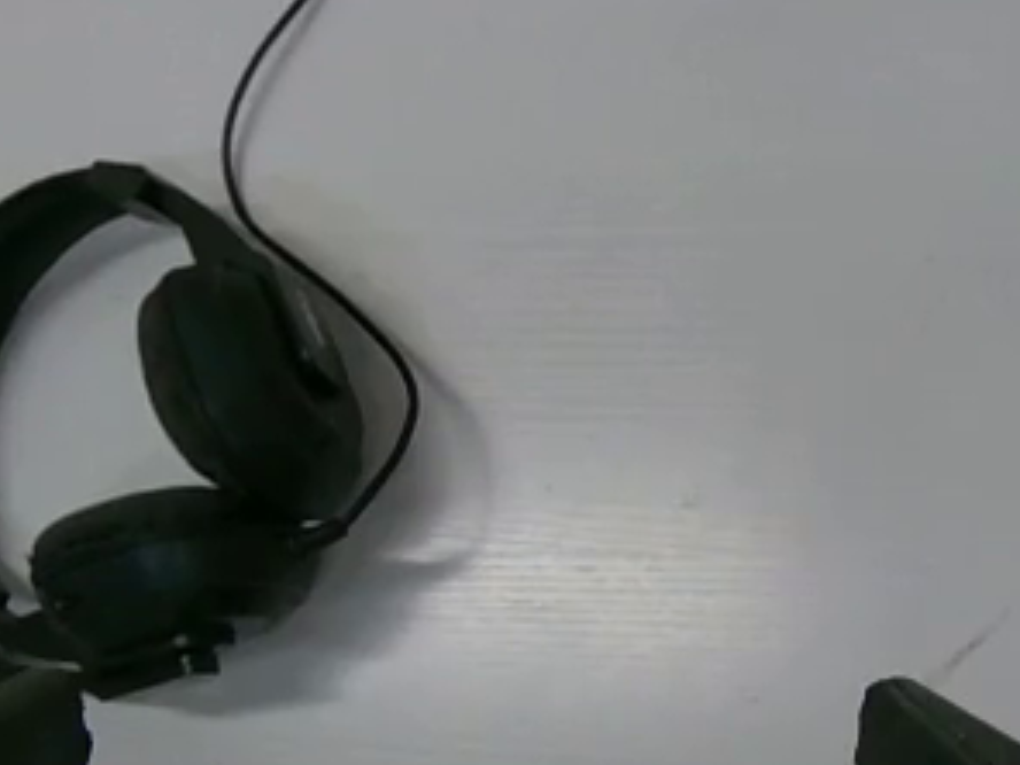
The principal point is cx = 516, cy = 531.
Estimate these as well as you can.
(1) Compute the position of the earcup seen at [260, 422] relative to the camera in millimetres. Axis convention: x right, y down, z forward.
Solution: (-74, -32, 392)
